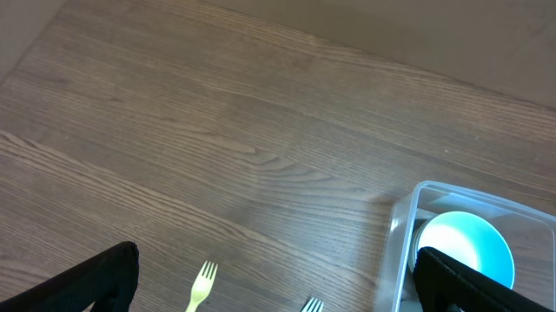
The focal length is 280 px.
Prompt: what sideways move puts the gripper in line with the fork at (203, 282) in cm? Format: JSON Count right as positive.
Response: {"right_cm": -10.7}

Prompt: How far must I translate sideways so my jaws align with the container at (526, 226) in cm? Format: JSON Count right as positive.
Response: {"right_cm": 32.1}

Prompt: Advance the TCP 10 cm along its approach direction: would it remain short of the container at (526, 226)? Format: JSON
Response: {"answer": true}

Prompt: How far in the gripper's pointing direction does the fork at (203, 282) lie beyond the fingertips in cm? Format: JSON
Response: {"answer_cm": 20.7}

